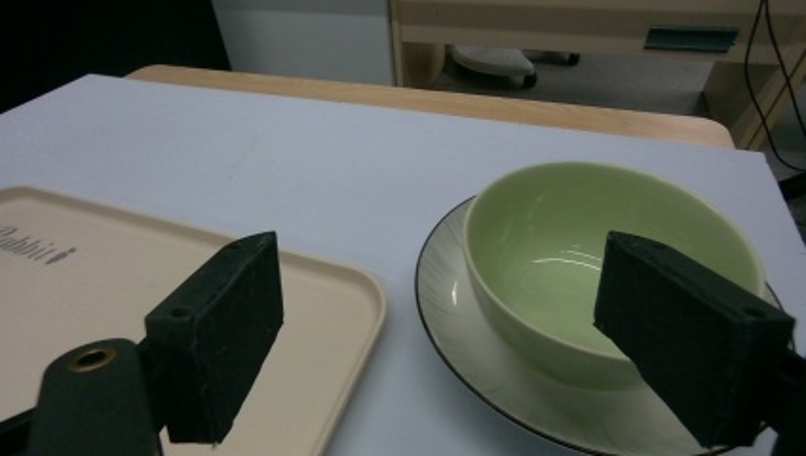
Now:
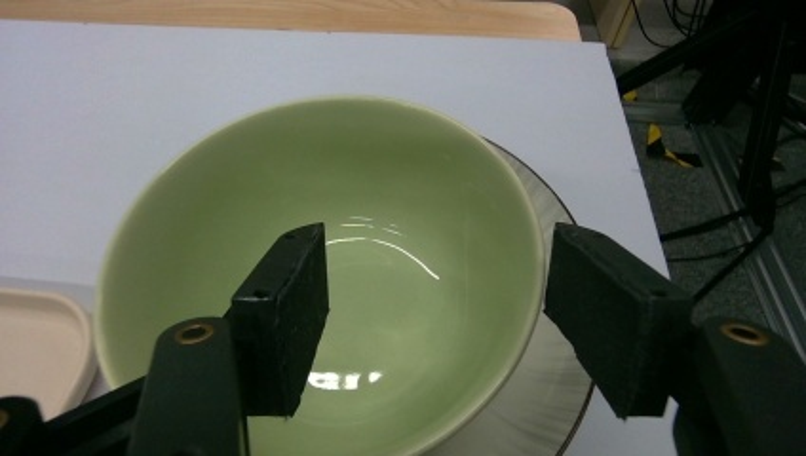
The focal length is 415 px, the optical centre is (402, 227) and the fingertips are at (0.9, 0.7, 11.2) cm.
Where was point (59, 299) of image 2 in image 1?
[363, 273]
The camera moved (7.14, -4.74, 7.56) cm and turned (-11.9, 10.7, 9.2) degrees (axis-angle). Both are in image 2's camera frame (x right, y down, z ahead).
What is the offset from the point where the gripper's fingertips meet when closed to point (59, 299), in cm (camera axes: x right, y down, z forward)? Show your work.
Match in image 1: (363, 273)
Lens distortion: small
With the camera's turn undone = (363, 273) rotated by (11.9, -10.7, -9.2) degrees = (284, 199)
Shift in x = 284 − 59 = 225 px
Pixels from centre = 284 − 402 = -118 px
Depth = (focal length × move right − pixels from centre × move ahead) ÷ shift = (415 × 7.14 − (-118) × 7.56) ÷ 225 = (2963.1 − (-892.08)) ÷ 225 = 3855.18 ÷ 225 = 17.1 cm
Right of the camera ≈ -14.3 cm
Down from the camera ≈ 3.0 cm
Offset = (right, down, depth) − fingertips = (-14.3, 3.0, 17.1) − (0.9, 0.7, 11.2) = (-15.2, 2.3, 5.9) cm
Between the fingers? no
